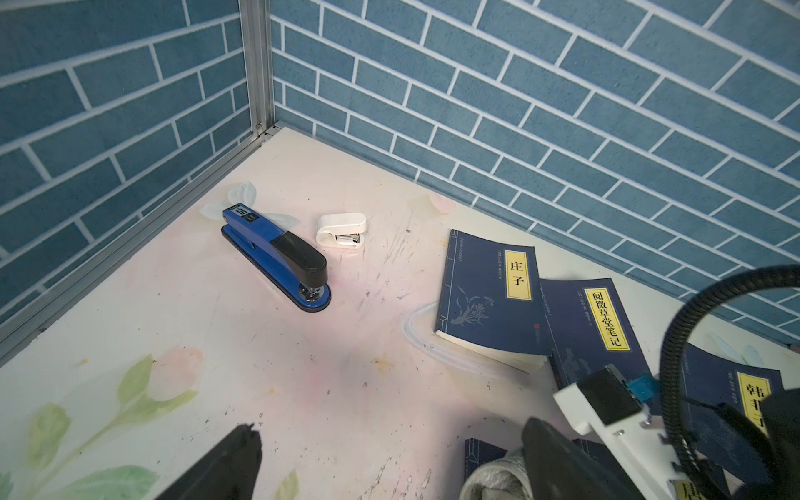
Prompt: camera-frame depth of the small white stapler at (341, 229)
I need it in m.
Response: approx. 0.36 meters

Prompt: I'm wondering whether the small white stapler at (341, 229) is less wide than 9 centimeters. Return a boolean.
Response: true

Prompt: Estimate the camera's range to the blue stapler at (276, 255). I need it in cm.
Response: approx. 30 centimeters

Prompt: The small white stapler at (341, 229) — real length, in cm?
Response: approx. 6 centimeters

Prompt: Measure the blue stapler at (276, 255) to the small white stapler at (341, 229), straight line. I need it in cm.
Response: approx. 9 centimeters

